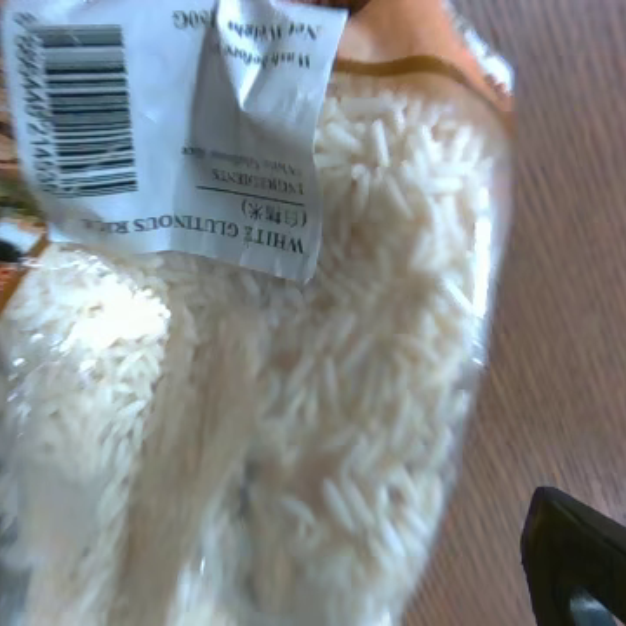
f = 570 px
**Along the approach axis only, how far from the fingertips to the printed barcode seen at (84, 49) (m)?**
0.015 metres

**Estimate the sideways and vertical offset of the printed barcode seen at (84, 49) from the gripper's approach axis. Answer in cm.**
Left 2.1 centimetres, then up 7.2 centimetres

